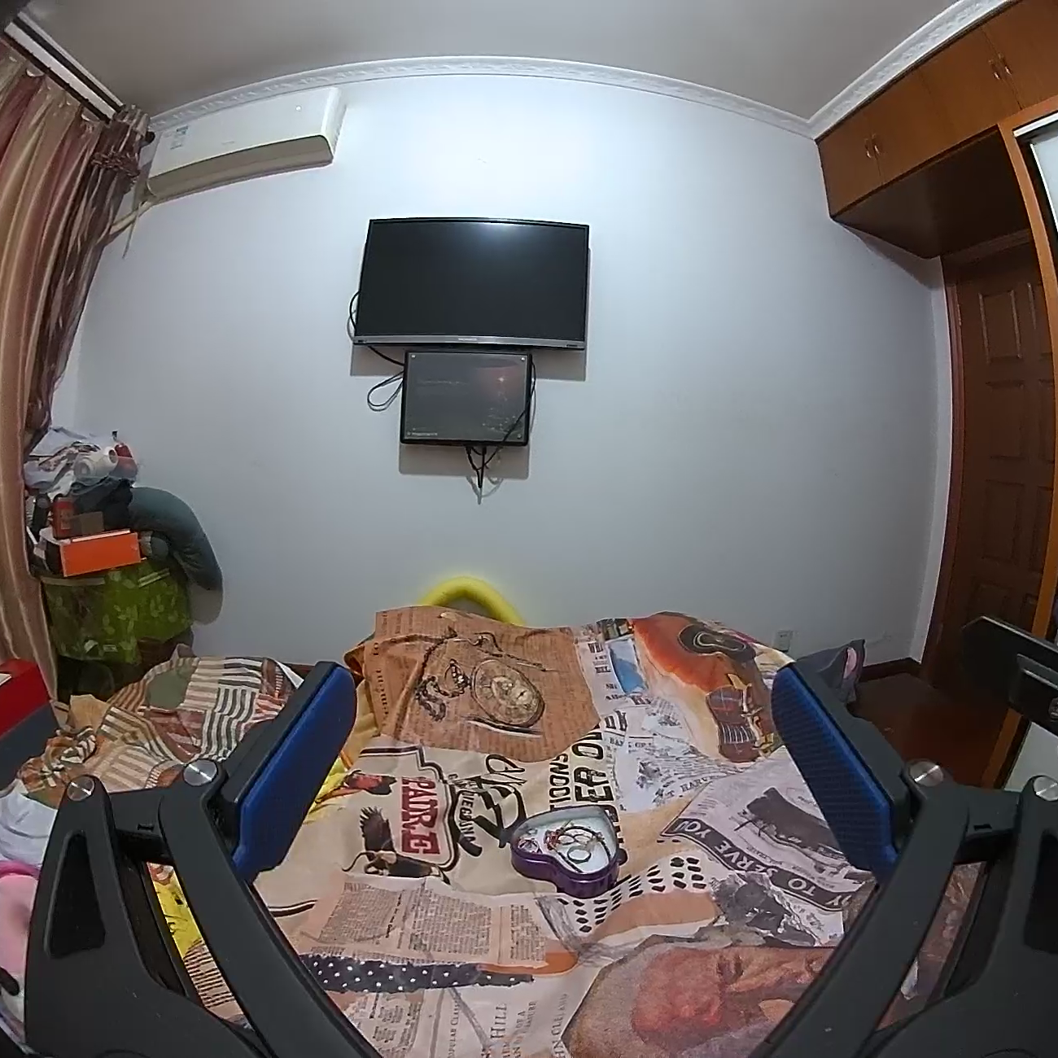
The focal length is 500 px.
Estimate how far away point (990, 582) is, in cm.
148.0
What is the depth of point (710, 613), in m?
1.746
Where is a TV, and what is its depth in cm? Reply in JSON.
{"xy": [474, 281], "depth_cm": 139.9}
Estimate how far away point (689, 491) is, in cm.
166.9
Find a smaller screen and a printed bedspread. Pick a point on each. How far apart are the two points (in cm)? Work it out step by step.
Smaller screen: pixel (467, 397), depth ~ 145.0 cm
Printed bedspread: pixel (482, 920), depth ~ 30.4 cm
Offset in the image plane ~ 73.3 cm
Depth offset = 145.0 - 30.4 = 114.6 cm
Straight-line distance = sqrt(offset in the image plane**2 + depth offset**2) = sqrt(73.3**2 + 114.6**2) = 136.0 cm
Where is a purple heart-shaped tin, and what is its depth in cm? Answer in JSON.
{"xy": [567, 851], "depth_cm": 38.0}
